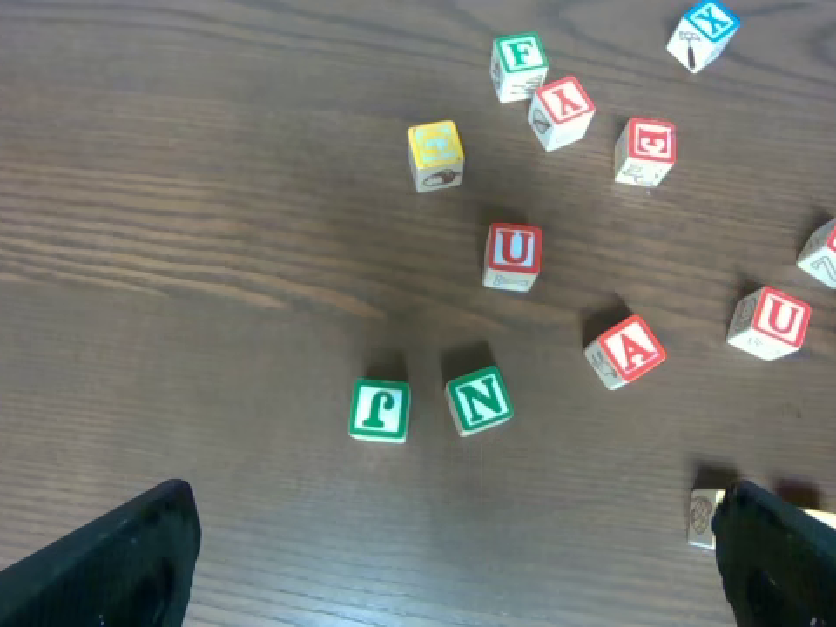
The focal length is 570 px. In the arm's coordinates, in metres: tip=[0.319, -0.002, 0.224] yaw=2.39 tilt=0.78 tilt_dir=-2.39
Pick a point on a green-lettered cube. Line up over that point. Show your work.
Green-lettered cube: at (380, 401)
Going straight down, the gripper lands at: (421, 506)
Gap right in the image: about -0.023 m
Gap up in the image: about 0.054 m
Image right, in the arm's axes = (cos(yaw), sin(yaw)) = (cos(2.39), sin(2.39)) = (-0.731, 0.683)
Image up, in the arm's axes = (-sin(yaw), cos(yaw)) = (-0.683, -0.731)
Move = gap right * image right + gap up * image up = -0.023 * (-0.731, 0.683) + 0.054 * (-0.683, -0.731) = (-0.020, -0.055) m
Target = tip + move = (0.319, -0.002) + (-0.020, -0.055) = (0.299, -0.057) m
Distance to move = sqrt((-0.020)^2 + (-0.055)^2) = 0.059 m
Lined up to begin with (within 0.02 m)? 0.059 >= 0.02, so no
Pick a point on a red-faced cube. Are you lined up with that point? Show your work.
Red-faced cube: at (624, 354)
Going straight down, the gripper lands at: (421, 506)
Gap right in the image: about 0.111 m
Gap up in the image: about 0.082 m
Image right, in the arm's axes = (cos(yaw), sin(yaw)) = (cos(2.39), sin(2.39)) = (-0.731, 0.683)
Image up, in the arm's axes = (-sin(yaw), cos(yaw)) = (-0.683, -0.731)
Move = gap right * image right + gap up * image up = 0.111 * (-0.731, 0.683) + 0.082 * (-0.683, -0.731) = (-0.137, 0.016) m
Target = tip + move = (0.319, -0.002) + (-0.137, 0.016) = (0.182, 0.014) m
Distance to move = sqrt((-0.137)^2 + 0.016^2) = 0.138 m
Lined up (within 0.02 m)? 0.138 >= 0.02, so no
